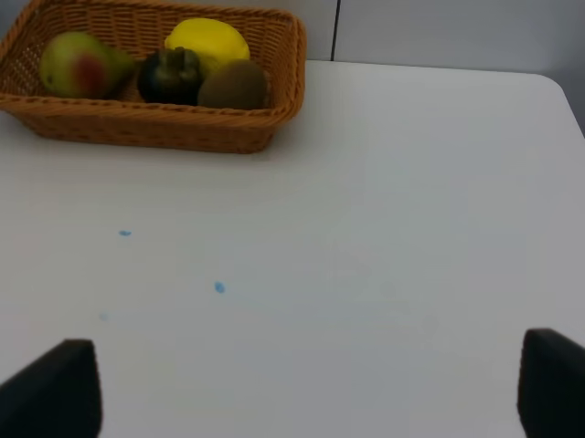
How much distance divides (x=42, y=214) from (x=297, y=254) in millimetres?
241

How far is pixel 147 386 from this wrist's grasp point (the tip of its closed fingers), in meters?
0.321

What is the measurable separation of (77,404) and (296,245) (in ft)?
1.320

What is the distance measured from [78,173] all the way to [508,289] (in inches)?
16.74

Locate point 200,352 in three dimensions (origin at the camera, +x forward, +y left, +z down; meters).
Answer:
(0.428, 0.070, 0.100)

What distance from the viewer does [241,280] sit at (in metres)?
0.478

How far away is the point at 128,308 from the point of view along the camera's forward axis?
453 mm

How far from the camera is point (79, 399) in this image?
0.109 m

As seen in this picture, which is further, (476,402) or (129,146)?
(129,146)

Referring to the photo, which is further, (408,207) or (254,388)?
(408,207)

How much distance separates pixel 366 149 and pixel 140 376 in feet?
1.116

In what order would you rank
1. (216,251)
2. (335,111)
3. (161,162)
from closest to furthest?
(216,251) → (161,162) → (335,111)

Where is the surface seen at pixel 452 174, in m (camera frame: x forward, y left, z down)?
(0.587, -0.172, -0.052)

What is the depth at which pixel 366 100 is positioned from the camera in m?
0.674

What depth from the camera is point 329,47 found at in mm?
704

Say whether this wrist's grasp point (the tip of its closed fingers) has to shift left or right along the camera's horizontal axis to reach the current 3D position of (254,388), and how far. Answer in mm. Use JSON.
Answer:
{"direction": "left", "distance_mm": 31}

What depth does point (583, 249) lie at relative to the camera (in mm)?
521

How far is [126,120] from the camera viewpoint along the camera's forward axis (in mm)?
531

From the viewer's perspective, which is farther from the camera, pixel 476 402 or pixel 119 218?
pixel 119 218

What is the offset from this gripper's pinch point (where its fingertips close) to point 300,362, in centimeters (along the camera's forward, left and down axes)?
(30.7, -0.3, 7.7)

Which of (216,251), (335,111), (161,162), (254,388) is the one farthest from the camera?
(335,111)

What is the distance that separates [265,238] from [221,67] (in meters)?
0.190

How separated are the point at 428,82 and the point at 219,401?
49.0cm

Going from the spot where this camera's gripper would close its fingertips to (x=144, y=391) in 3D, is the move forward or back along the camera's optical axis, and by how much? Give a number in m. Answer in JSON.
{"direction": "forward", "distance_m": 0.285}

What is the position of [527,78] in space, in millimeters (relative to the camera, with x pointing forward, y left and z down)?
(723, -308, -189)

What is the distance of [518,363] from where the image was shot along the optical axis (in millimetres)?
435

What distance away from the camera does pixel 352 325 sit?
1.482 feet
